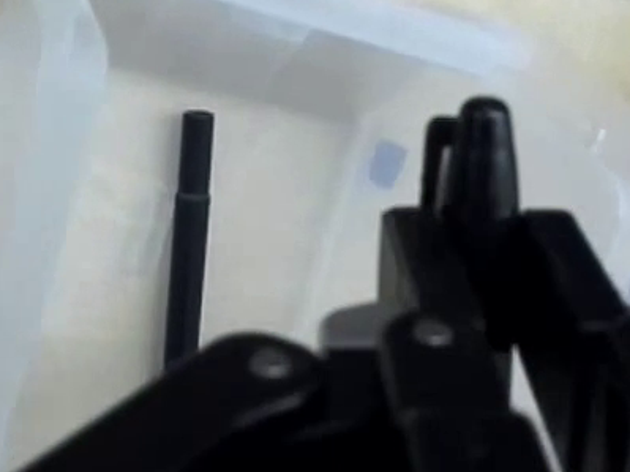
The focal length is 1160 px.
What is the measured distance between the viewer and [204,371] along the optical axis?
0.390 ft

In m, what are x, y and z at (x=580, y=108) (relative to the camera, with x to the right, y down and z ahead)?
(0.062, -0.030, 0.273)

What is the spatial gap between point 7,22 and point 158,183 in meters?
0.064

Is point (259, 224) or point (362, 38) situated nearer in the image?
point (362, 38)

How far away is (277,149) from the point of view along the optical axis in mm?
343

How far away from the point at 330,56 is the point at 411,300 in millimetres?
185

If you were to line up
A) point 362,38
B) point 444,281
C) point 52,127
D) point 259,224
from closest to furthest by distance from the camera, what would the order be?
point 444,281 < point 52,127 < point 362,38 < point 259,224

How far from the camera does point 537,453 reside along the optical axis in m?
0.101

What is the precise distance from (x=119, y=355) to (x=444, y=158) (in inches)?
7.74

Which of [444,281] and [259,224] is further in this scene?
[259,224]

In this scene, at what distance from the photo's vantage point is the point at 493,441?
0.336ft

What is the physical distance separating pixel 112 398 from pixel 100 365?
1.2 cm

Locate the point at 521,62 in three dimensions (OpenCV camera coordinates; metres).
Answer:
(0.052, -0.044, 0.295)

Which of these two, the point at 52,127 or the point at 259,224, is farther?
the point at 259,224

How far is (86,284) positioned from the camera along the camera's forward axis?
13.04 inches

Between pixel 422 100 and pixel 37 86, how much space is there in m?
0.151

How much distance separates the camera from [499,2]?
0.365m

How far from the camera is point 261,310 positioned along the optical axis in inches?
14.07

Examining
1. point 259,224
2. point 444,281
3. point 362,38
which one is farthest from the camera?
point 259,224

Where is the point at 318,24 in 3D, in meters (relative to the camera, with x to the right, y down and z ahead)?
(0.001, -0.051, 0.274)

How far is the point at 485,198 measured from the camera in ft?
0.527

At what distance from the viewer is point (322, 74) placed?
0.330 metres

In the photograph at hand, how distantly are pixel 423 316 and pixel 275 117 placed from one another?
21.4cm
